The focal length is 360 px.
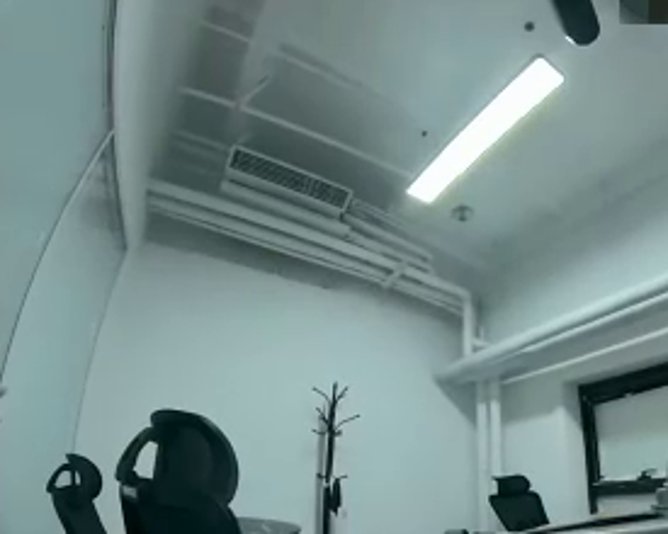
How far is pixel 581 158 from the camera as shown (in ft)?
8.038

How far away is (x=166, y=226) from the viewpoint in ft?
10.196

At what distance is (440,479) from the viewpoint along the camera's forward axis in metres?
2.832

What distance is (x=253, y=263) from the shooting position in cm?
325.1

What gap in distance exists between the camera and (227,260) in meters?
3.171

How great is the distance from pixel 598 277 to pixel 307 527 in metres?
2.972

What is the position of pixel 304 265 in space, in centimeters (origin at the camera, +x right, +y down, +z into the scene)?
(-25.8, -1.2, 343.5)

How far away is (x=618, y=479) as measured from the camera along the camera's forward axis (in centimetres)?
186.1

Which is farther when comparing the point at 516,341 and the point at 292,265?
the point at 292,265

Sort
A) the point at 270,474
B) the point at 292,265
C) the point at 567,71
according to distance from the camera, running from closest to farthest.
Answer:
1. the point at 567,71
2. the point at 270,474
3. the point at 292,265

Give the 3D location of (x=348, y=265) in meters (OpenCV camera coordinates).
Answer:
(0.120, -0.012, 3.242)

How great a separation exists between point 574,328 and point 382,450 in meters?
1.849

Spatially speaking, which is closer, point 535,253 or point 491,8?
point 491,8

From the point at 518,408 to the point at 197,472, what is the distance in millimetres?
3094

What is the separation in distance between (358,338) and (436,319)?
961 mm

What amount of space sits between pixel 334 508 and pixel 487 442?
5.059 feet

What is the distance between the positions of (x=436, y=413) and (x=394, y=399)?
462mm

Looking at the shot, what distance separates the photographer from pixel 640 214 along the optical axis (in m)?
2.197

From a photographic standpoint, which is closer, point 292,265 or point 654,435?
point 654,435

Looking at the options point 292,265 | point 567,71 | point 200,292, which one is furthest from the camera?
point 292,265

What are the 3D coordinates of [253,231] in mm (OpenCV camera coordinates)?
(-610, -270, 2996)

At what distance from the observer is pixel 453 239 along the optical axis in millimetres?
3500

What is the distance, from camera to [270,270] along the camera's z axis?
3.282 m
